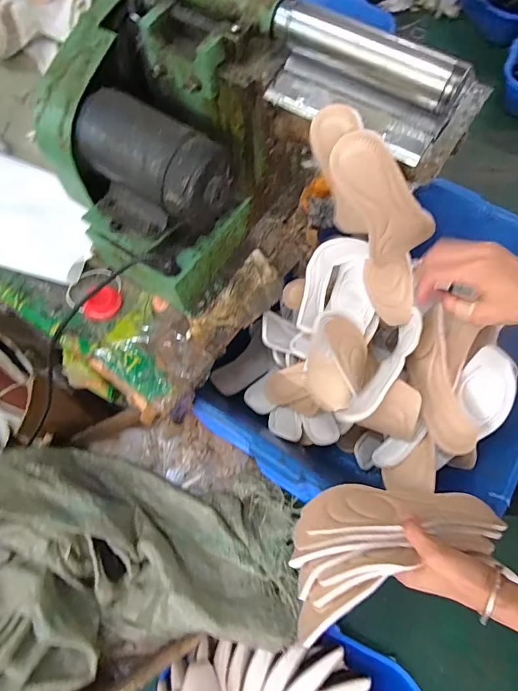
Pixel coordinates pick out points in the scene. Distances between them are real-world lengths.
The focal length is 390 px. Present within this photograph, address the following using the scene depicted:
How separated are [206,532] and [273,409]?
0.235 meters

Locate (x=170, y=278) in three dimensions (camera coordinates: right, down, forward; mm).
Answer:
(-108, -81, 471)

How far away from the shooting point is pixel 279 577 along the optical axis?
588 mm

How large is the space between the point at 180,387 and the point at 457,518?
35.2 cm

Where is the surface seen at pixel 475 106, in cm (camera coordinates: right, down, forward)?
(19.8, -21.9, 35.3)

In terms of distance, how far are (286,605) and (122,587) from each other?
26.4 centimetres

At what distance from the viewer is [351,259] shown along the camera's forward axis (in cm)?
59.8

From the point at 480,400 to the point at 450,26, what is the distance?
7.080 feet

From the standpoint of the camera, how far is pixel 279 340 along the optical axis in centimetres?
63.7

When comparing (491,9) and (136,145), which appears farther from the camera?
(491,9)

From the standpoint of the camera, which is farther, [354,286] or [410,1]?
[410,1]

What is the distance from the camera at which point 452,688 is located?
89.5 centimetres

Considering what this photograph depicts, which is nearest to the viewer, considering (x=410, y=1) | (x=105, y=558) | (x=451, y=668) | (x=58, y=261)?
(x=58, y=261)

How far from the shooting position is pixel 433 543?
36.7 cm

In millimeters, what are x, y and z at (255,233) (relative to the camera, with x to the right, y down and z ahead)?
(-5, -167, 578)

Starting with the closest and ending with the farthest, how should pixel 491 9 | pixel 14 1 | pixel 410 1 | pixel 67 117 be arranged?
pixel 67 117 → pixel 14 1 → pixel 491 9 → pixel 410 1

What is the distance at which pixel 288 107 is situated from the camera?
38.0 centimetres

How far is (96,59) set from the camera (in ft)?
1.303

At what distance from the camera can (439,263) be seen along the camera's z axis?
38.1 cm

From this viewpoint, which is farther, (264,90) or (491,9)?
(491,9)

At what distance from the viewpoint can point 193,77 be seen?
0.387m

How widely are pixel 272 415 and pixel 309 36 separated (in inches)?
18.82
